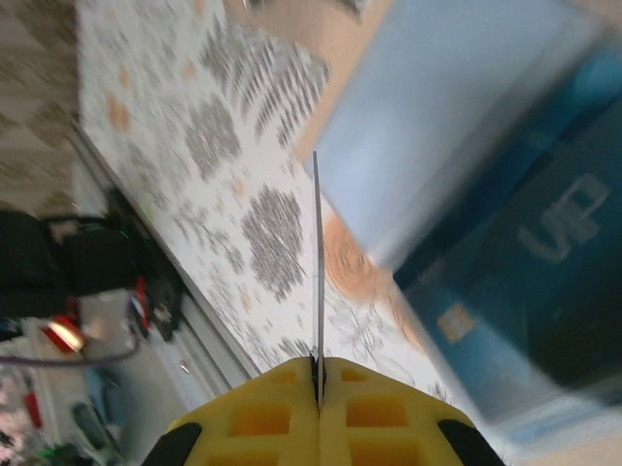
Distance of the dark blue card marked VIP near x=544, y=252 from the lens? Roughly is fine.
Approximately 10 centimeters.
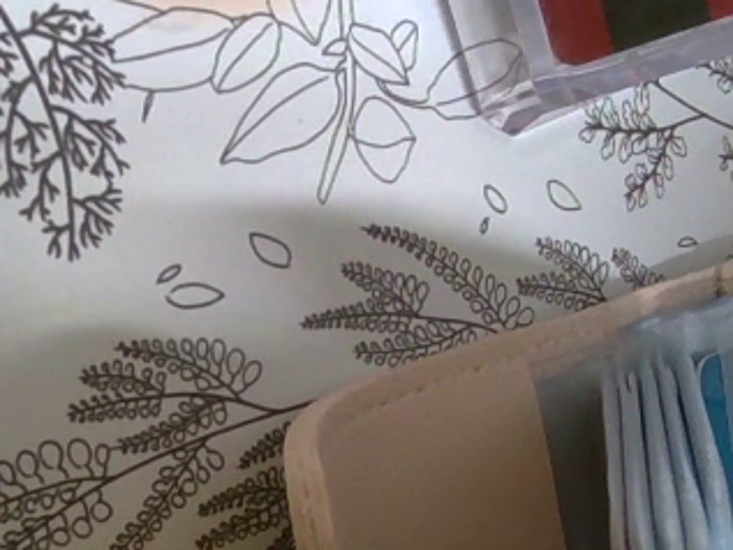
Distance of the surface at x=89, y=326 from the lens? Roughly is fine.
Approximately 8 centimeters.
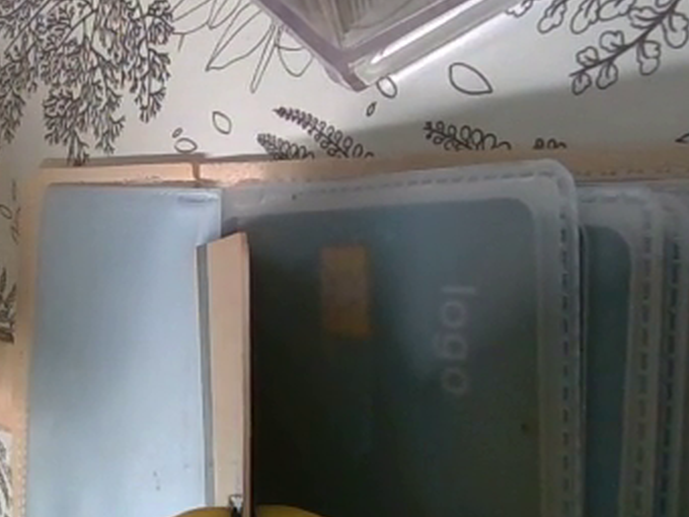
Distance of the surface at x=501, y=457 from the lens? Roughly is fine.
Approximately 10 centimeters.
